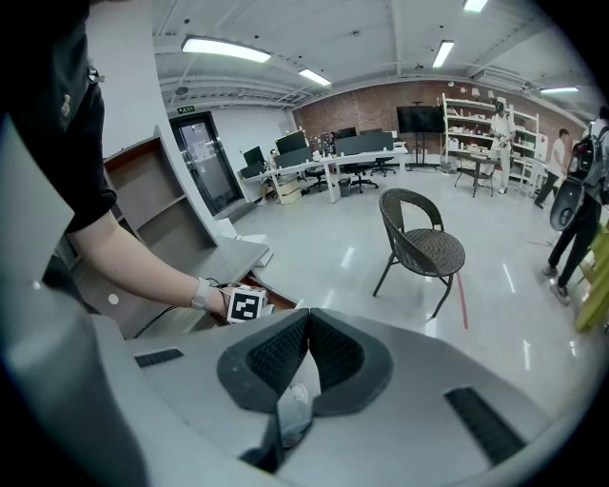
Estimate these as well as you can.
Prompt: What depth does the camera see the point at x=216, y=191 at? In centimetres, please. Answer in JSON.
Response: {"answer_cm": 307.0}

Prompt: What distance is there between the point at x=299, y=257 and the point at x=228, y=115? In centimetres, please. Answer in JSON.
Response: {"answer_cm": 396.6}

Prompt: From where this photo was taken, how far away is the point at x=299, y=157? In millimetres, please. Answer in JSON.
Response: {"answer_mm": 2268}

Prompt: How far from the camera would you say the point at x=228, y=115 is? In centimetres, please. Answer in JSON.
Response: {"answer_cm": 266.5}

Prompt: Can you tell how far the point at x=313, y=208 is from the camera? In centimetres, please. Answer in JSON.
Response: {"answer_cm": 253.6}

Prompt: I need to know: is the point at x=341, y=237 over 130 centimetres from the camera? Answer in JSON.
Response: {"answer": true}

